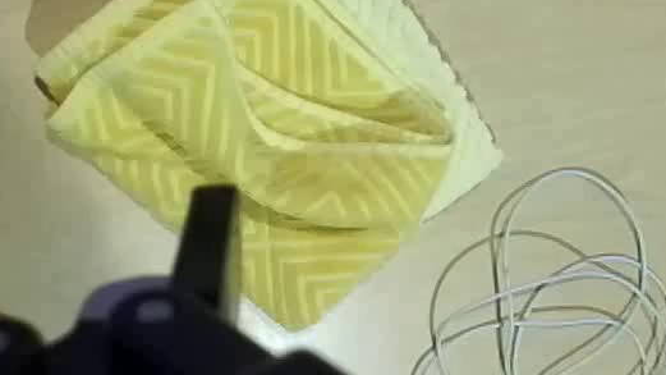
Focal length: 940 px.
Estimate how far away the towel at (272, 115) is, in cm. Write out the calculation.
Physical size ≈ 18.7 cm
Endpoints: (149, 210), (411, 10)
Size in pixels = √((411 - 149)² + (210 - 10)²) = 330 px
Depth = focal length × physical size / size in pixels = 940 × 18.7 / 330 = 53.3 cm
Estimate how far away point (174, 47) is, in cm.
47.3
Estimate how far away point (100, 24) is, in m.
0.48
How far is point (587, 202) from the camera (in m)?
0.62
